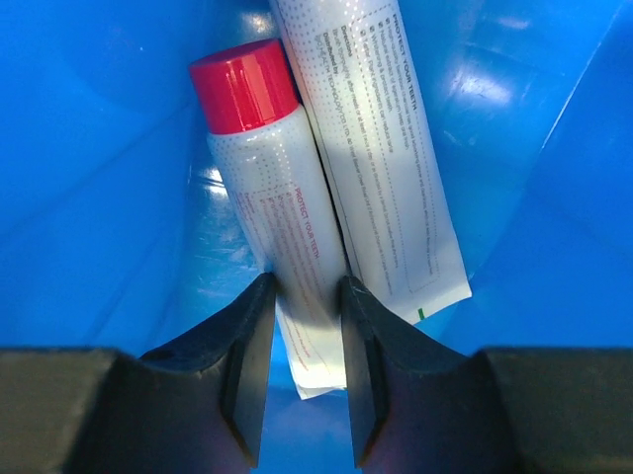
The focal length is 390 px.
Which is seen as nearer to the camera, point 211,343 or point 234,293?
point 211,343

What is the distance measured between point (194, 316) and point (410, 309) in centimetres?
9.4

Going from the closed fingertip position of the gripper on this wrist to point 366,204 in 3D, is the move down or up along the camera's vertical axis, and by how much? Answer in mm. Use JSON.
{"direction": "up", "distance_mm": 28}

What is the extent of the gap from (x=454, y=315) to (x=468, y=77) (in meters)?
0.104

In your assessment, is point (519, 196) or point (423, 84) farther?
point (519, 196)

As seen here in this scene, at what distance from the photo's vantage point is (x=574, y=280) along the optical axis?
0.406 ft

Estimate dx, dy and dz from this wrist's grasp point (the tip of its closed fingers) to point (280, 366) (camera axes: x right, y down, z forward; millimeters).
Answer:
(-14, 45, 41)

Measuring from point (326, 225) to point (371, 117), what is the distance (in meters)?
0.038

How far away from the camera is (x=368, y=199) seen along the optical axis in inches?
4.80

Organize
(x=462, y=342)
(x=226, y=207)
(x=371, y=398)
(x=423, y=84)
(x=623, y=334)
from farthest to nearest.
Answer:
(x=462, y=342) > (x=226, y=207) > (x=423, y=84) > (x=623, y=334) > (x=371, y=398)

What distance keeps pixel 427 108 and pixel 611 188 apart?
0.061 m

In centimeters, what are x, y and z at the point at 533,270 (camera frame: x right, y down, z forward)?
(8.0, 1.3, 14.2)

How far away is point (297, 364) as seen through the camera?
6.32 inches

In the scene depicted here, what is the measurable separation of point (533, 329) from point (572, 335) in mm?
16

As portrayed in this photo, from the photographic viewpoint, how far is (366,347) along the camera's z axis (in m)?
0.080

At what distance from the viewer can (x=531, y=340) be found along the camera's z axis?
136 millimetres

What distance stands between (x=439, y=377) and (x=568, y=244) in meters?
0.114

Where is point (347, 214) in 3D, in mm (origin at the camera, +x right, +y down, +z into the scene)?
(11, -7, 127)

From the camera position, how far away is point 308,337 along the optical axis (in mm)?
149

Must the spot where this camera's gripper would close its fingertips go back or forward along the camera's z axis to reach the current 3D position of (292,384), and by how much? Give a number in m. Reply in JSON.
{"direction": "forward", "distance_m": 0.047}

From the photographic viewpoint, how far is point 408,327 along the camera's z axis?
0.305ft

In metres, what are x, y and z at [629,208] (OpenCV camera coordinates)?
(0.090, -0.008, 0.110)

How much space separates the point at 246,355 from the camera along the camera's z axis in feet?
0.263

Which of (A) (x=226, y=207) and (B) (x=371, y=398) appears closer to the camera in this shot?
(B) (x=371, y=398)

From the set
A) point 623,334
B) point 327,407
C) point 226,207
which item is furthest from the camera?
point 327,407

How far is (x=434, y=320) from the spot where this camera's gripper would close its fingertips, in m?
0.070

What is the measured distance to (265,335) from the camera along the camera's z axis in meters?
0.112
